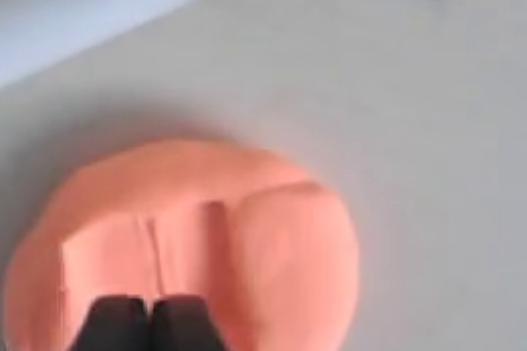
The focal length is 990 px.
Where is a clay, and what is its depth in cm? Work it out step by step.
Location: (255, 245)
Endpoints: (19, 243), (359, 293)
Size in the image = √((359 - 19)² + (293 - 243)²) = 344 px
Physical size ≈ 5.1 cm
Distance = focal length × physical size / size in the image = 990 × 5.1 / 344 = 14.7 cm
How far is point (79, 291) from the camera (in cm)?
14.2
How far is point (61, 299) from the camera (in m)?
0.141
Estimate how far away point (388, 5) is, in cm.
14.8
